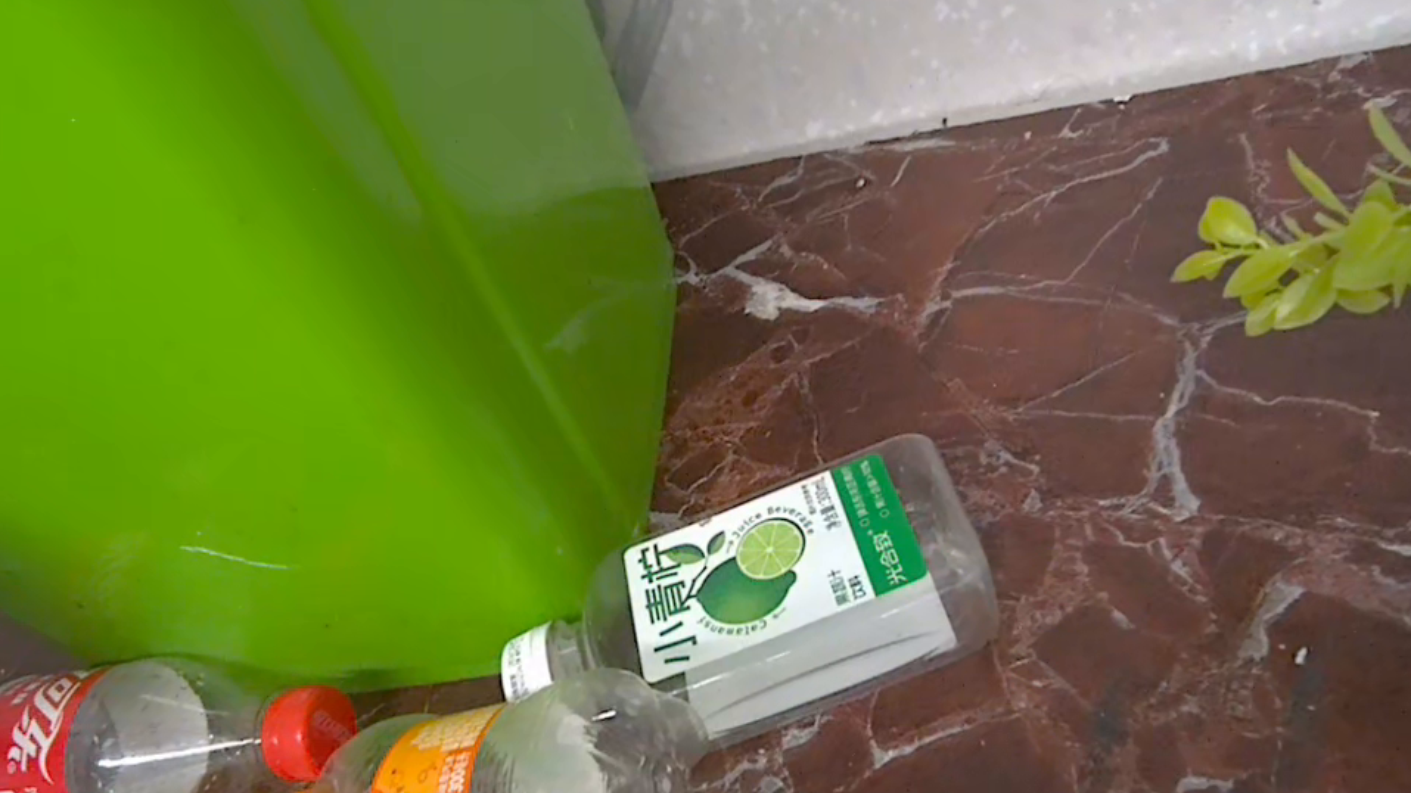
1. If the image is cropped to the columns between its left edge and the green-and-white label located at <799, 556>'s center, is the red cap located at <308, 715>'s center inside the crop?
yes
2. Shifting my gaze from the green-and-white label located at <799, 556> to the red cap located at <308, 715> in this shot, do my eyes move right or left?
left
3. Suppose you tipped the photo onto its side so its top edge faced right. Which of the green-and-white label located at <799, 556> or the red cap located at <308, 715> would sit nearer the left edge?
the red cap
